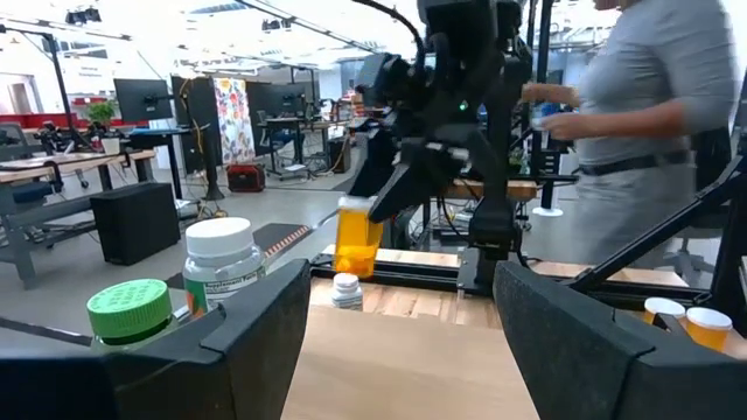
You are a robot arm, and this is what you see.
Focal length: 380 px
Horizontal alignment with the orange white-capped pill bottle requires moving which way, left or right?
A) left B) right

A

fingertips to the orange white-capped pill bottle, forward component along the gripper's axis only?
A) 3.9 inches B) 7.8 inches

B

